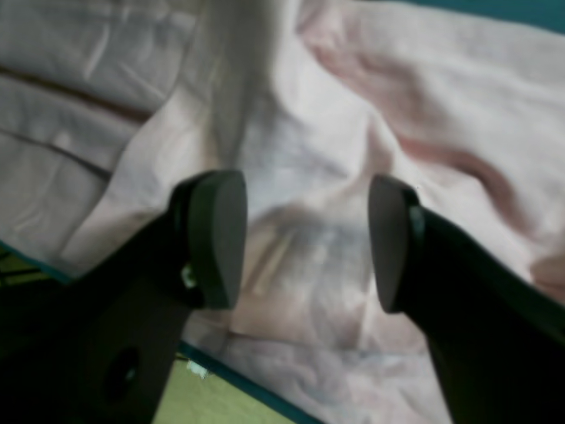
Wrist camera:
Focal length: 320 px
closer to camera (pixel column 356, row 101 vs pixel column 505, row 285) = Pixel column 505, row 285.
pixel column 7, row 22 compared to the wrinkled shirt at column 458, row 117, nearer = The wrinkled shirt at column 458, row 117.
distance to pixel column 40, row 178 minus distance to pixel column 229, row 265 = 0.125 metres.
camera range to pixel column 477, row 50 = 0.157 metres.
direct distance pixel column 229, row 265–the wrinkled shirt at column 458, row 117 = 0.133 metres.
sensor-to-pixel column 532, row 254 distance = 0.143 metres.
